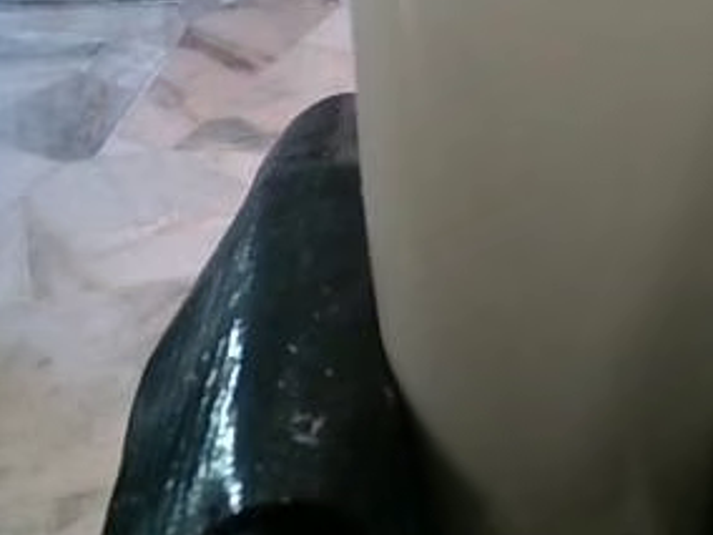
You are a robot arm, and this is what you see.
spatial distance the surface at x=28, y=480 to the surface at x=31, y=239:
41 centimetres
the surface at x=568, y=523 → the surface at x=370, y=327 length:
2 centimetres
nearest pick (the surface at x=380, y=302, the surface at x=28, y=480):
the surface at x=380, y=302
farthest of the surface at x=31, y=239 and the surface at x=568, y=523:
the surface at x=31, y=239
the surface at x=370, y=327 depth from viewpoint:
6 centimetres
